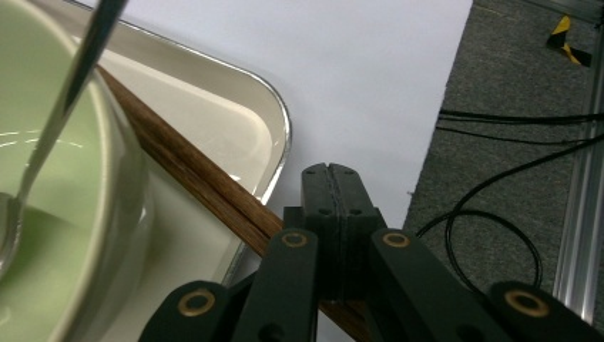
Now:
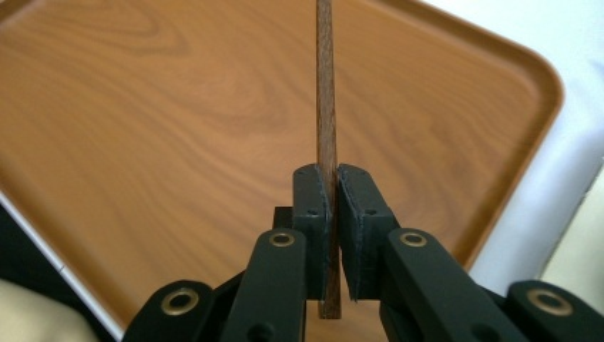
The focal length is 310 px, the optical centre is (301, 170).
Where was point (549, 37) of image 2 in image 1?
out of view
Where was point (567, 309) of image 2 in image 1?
on the gripper
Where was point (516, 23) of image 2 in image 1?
out of view
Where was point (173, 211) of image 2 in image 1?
out of view
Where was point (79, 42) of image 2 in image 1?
out of view
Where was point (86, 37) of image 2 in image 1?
out of view
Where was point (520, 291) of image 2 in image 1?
on the gripper
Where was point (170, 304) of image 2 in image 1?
on the gripper
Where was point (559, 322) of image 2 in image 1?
on the gripper
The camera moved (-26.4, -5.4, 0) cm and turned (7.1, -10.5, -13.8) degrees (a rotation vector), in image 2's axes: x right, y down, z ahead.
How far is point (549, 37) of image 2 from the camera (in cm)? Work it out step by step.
In image 1: out of view, so can't triangulate
Estimated depth ≈ 21.0 cm
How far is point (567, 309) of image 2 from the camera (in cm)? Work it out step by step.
In image 1: it moves with the camera, so can't triangulate
Estimated depth ≈ 5.2 cm
